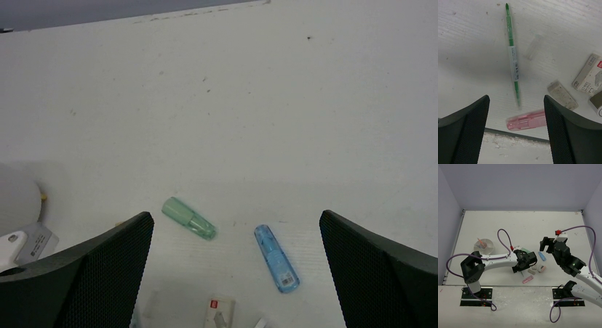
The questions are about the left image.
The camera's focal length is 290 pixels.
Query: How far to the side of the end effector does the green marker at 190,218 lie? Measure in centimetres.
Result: 6.4 centimetres to the left
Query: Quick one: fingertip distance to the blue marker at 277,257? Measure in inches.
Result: 8.3 inches
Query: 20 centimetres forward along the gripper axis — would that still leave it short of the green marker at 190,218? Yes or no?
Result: No
